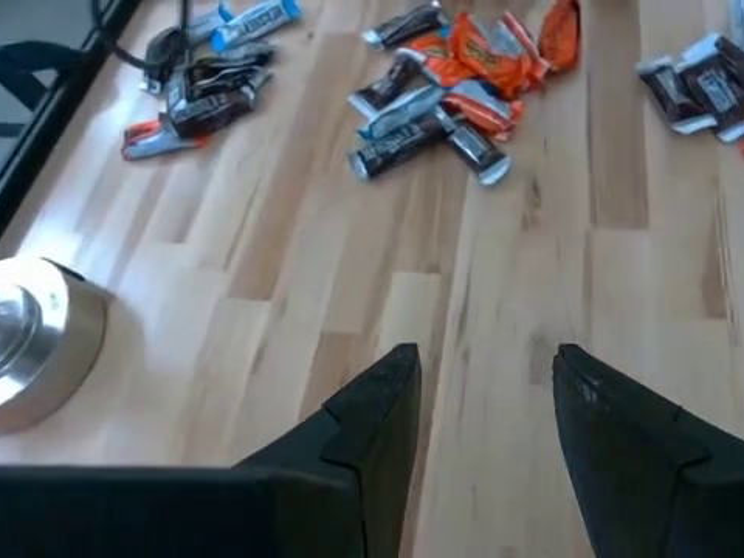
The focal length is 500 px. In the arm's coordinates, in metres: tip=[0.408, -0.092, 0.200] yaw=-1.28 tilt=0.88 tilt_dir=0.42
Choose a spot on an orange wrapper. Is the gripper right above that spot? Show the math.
Orange wrapper: pixel (560, 25)
Spot straight below the gripper: (520, 494)
Error right in the image ≈ 0.060 m
Error up in the image ≈ 0.362 m
Image right, in the arm's axes = (cos(yaw), sin(yaw)) = (cos(-1.28), sin(-1.28)) = (0.287, -0.958)
Image up, in the arm's axes = (-sin(yaw), cos(yaw)) = (0.958, 0.287)
Move = error right · image right + error up · image up = 0.060 · (0.287, -0.958) + 0.362 · (0.958, 0.287) = (0.364, 0.046) m
Target = tip + move = (0.408, -0.092) + (0.364, 0.046) = (0.772, -0.046) m
Length of the move = √(0.364² + 0.046²) = 0.367 m
Lined up (within 0.02 m)? 0.367 ≥ 0.02, so no
